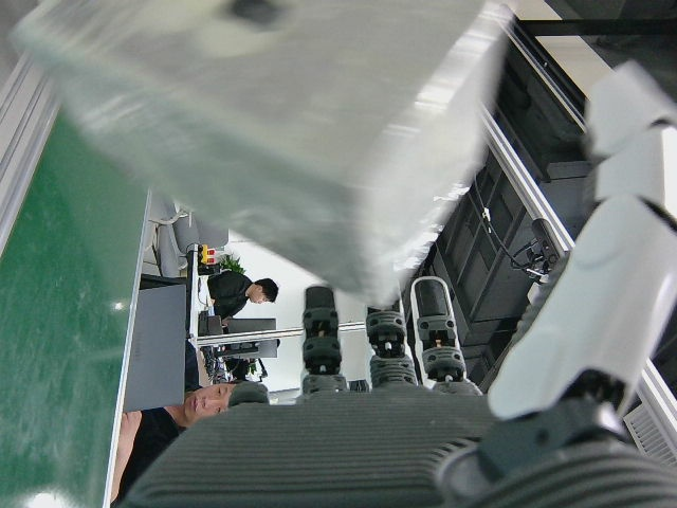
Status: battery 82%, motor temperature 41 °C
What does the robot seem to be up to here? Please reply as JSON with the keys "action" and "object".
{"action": "holding or moving", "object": "pale, blurry block-shaped item"}
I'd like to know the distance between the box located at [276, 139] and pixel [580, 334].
Approx. 105 millimeters.
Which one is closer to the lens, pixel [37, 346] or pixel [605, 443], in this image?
Pixel [605, 443].
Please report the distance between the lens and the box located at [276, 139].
Approx. 149 millimeters.
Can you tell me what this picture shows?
A sideways view from a robot's wrist shows its dark ribbed fingers and white thumb near a blurry pale block, with a green surface to one side and two people in the room behind.
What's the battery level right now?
82%
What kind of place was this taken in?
An indoor office or lab workspace
